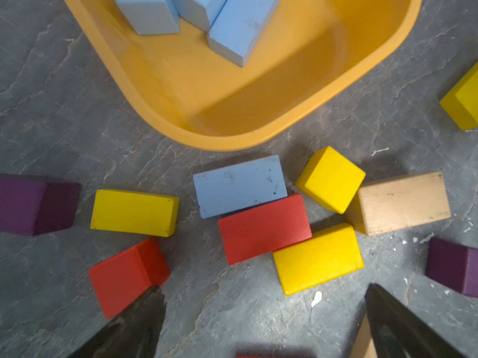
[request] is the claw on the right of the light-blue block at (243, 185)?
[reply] Yes.
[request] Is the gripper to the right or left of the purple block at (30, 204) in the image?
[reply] Right.
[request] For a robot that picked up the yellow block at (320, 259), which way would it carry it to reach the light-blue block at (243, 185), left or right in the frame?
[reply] Left.
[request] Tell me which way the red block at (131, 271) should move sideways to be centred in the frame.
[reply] Right.
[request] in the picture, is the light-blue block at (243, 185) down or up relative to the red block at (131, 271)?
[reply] Up.
